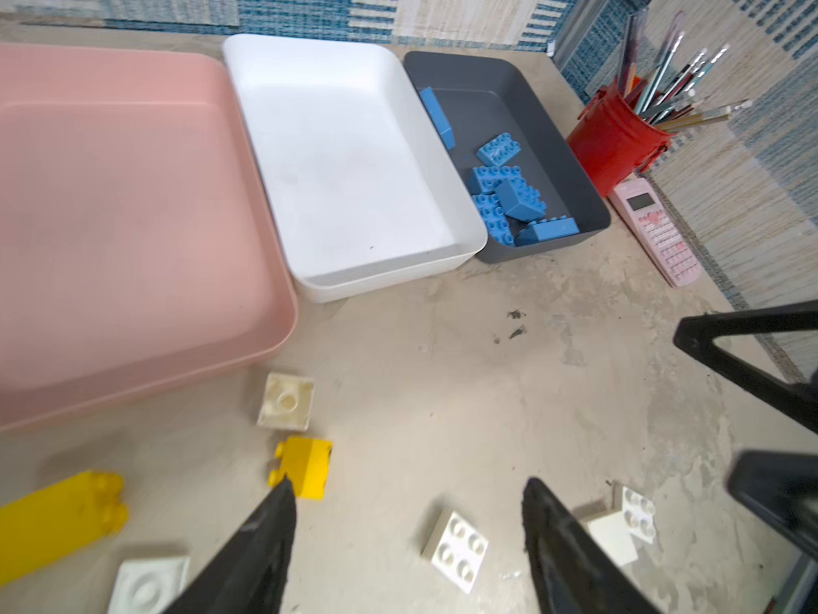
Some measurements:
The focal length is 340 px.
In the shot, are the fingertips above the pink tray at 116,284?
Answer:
no
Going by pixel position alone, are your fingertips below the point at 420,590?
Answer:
no
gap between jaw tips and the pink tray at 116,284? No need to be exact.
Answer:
0.26 m
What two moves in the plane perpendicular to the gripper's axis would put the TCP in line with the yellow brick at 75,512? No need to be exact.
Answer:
0.16 m to the left / 0.08 m down
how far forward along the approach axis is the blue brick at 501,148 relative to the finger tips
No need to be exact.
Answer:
0.40 m
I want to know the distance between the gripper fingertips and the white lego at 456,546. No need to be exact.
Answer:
0.17 m
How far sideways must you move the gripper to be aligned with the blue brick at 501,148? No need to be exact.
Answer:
0.12 m to the right
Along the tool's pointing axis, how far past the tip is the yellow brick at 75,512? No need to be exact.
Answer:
0.05 m
